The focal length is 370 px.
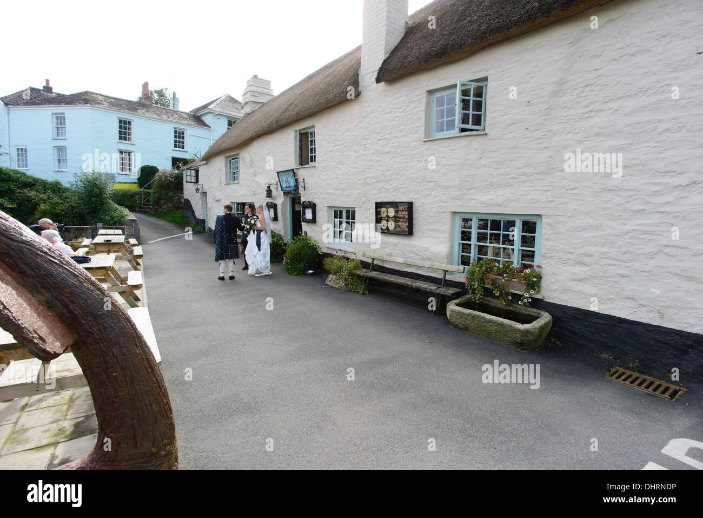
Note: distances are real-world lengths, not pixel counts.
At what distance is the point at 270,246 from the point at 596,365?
31.1 ft

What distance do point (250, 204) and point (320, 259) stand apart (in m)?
2.55

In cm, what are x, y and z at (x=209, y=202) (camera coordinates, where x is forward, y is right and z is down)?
(1908, -731, -290)

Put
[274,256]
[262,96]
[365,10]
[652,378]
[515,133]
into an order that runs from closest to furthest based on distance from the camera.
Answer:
[652,378] → [515,133] → [365,10] → [274,256] → [262,96]

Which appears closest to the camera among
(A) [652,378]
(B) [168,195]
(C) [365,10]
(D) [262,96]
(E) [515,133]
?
(A) [652,378]

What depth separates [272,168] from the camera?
12.7m

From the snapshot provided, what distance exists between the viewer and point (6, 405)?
11.9ft

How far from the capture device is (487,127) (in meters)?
6.25

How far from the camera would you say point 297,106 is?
1123 cm

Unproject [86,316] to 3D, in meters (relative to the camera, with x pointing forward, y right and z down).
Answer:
(1.90, -1.36, 0.29)

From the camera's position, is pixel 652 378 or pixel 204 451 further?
pixel 652 378

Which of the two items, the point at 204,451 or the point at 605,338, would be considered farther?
the point at 605,338

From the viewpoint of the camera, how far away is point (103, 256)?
6.93 m

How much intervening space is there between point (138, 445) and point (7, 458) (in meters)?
1.57

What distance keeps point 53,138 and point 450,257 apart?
96.7 feet

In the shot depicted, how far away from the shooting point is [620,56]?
4809 mm

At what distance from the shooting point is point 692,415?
377 centimetres

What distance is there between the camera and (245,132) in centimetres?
1477

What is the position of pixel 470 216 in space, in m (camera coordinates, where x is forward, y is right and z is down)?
(6.82, 2.18, -0.79)

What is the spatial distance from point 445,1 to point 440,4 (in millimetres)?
107

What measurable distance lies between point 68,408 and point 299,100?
1025cm

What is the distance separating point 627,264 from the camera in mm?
4836
